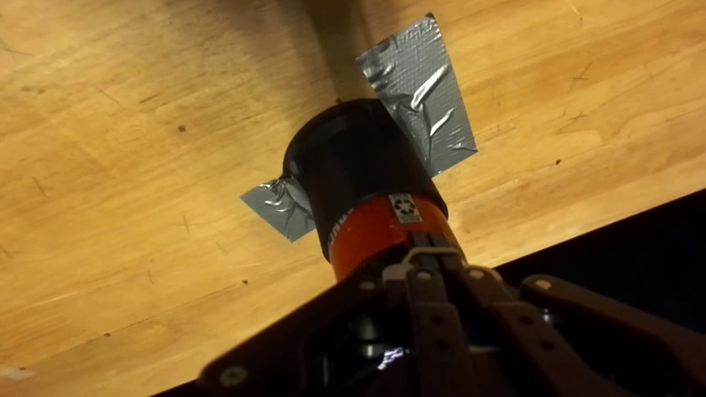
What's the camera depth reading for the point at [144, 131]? 23 cm
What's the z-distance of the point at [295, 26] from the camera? 21 cm
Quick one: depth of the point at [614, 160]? 38 cm
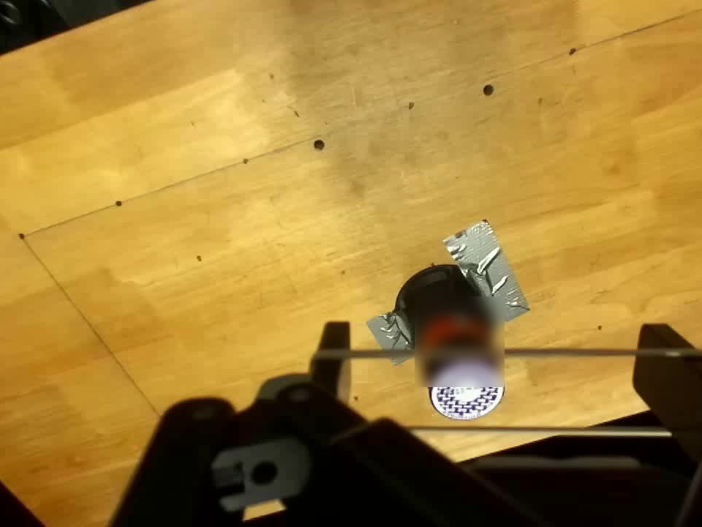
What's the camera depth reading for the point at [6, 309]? 59 cm
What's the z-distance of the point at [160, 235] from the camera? 55 cm
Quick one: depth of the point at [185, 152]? 50 cm
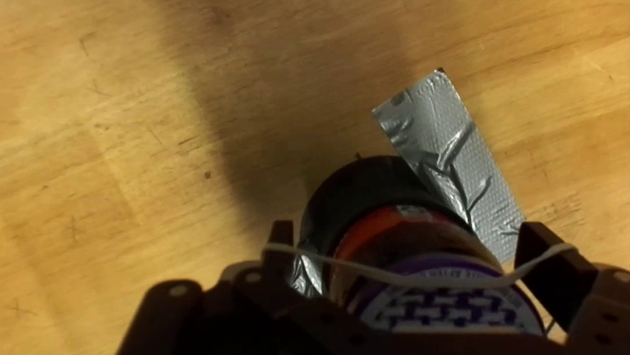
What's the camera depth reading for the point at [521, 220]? 26 cm
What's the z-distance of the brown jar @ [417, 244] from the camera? 15 cm
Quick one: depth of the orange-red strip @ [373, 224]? 18 cm
